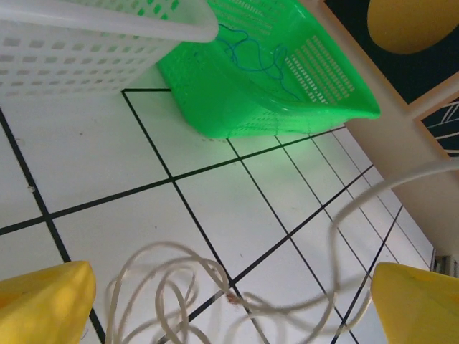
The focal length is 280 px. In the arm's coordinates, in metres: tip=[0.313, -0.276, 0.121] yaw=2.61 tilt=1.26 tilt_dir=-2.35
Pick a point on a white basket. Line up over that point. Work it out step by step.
White basket: pixel (64, 46)
Going straight down, the gripper lands at: (115, 336)
Offset right in the picture ≈ -0.086 m
Offset up in the picture ≈ 0.115 m
Picture right, in the arm's axes = (cos(yaw), sin(yaw)) = (cos(2.61), sin(2.61)) = (-0.862, 0.507)
Picture up, in the arm's axes = (-sin(yaw), cos(yaw)) = (-0.507, -0.862)
Move = offset right · picture right + offset up · picture up = -0.086 · (-0.862, 0.507) + 0.115 · (-0.507, -0.862) = (0.016, -0.143) m
Target = tip + move = (0.313, -0.276) + (0.016, -0.143) = (0.329, -0.419) m
Length of the move = √(0.016² + (-0.143)²) = 0.144 m
Already lined up (within 0.02 m)? 0.144 ≥ 0.02, so no
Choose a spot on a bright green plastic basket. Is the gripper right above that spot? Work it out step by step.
Bright green plastic basket: pixel (226, 100)
Going straight down, the gripper lands at: (115, 336)
Offset right in the picture ≈ 0.027 m
Offset up in the picture ≈ 0.170 m
Picture right, in the arm's axes = (cos(yaw), sin(yaw)) = (cos(2.61), sin(2.61)) = (-0.862, 0.507)
Picture up, in the arm's axes = (-sin(yaw), cos(yaw)) = (-0.507, -0.862)
Move = offset right · picture right + offset up · picture up = 0.027 · (-0.862, 0.507) + 0.170 · (-0.507, -0.862) = (-0.109, -0.133) m
Target = tip + move = (0.313, -0.276) + (-0.109, -0.133) = (0.204, -0.409) m
Length of the move = √((-0.109)² + (-0.133)²) = 0.172 m
Lined up (within 0.02 m)? 0.172 ≥ 0.02, so no
